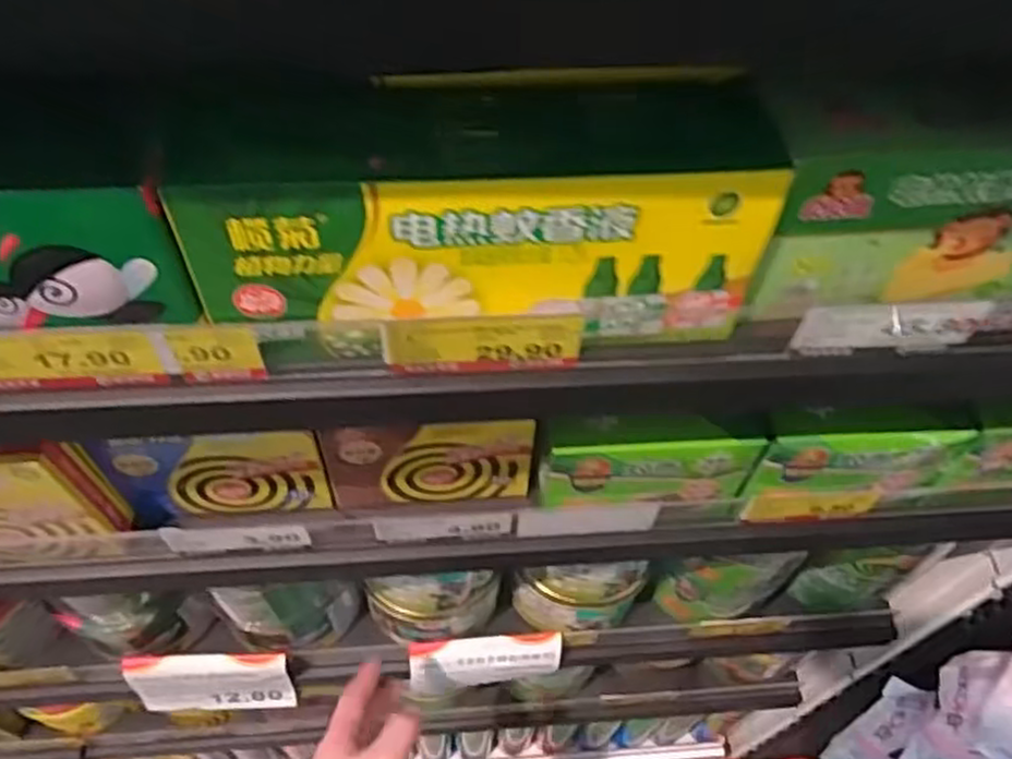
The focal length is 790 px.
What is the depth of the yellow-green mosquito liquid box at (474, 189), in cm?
35.5
